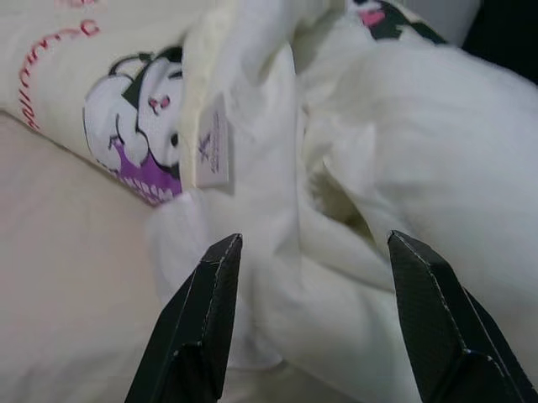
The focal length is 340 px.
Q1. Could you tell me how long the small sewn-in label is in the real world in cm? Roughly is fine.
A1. 4

